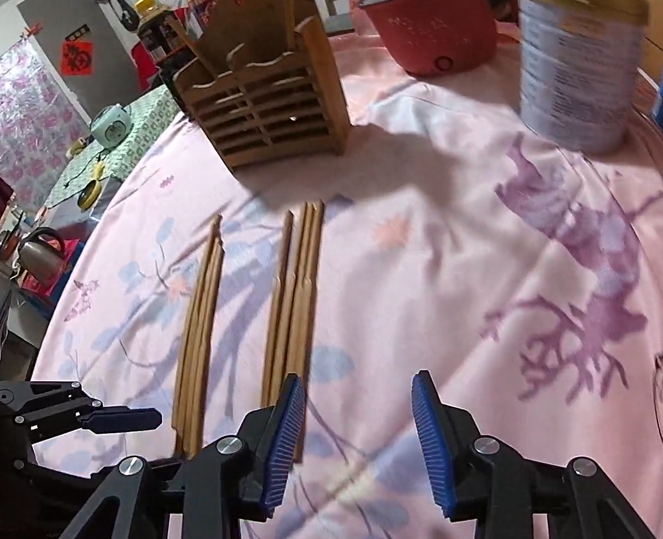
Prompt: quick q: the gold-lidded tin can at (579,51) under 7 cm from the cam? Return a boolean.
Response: False

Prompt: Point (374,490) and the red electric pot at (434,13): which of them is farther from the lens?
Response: The red electric pot at (434,13).

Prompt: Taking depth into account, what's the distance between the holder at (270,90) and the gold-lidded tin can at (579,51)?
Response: 27.0 cm.

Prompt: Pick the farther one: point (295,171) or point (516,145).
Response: Point (295,171).

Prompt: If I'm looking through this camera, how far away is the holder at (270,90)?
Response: 27.3 cm.

